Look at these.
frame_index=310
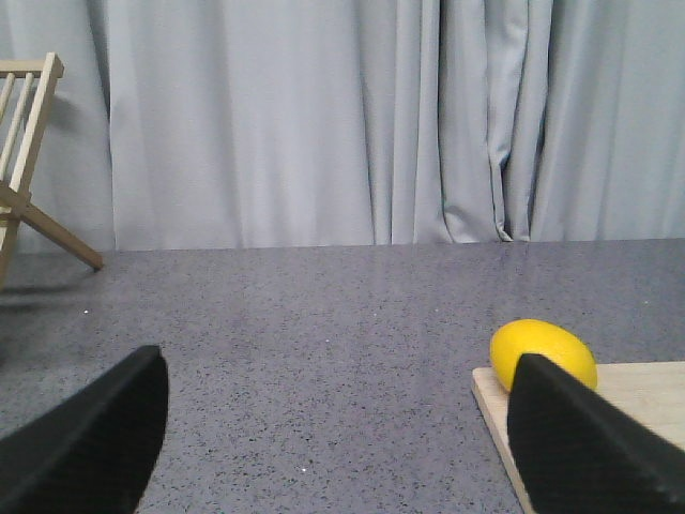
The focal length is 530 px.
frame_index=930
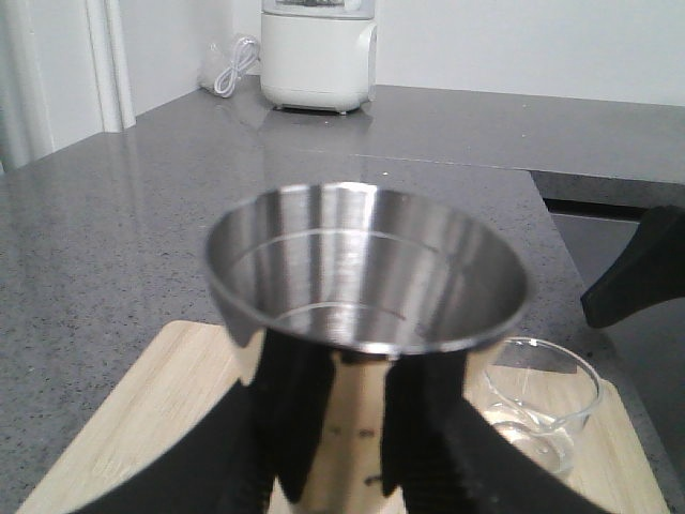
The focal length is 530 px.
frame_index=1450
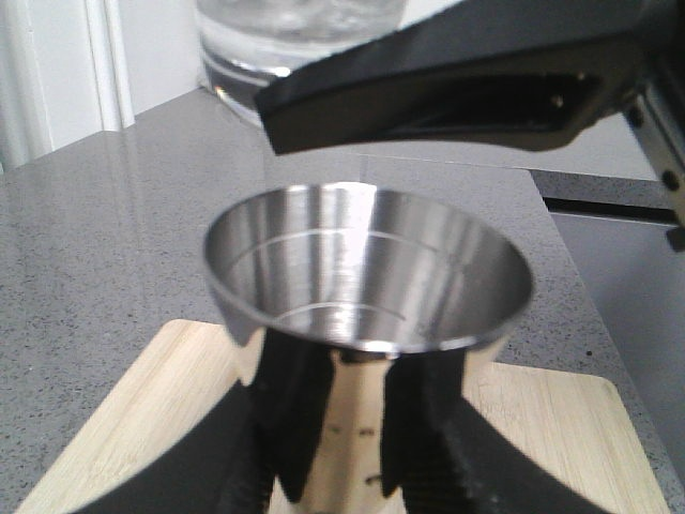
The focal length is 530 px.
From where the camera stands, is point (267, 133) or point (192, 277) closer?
Point (267, 133)

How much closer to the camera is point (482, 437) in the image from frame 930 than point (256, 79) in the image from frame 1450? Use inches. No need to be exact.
2 inches

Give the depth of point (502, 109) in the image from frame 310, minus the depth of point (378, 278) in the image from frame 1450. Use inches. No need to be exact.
23 inches

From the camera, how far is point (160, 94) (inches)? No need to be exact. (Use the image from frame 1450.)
About 36 inches

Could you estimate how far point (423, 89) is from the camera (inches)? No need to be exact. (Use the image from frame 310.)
About 28 inches

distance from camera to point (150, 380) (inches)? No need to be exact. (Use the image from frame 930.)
About 11 inches

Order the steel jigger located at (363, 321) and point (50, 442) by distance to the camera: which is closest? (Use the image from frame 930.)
The steel jigger located at (363, 321)

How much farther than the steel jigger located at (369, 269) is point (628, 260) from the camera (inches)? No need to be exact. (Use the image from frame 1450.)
About 24 inches

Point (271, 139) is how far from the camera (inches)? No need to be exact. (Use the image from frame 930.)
About 31 inches

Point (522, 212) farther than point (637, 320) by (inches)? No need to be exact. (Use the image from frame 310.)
About 7 inches

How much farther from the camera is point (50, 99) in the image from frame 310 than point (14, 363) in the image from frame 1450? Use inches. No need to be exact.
12 inches

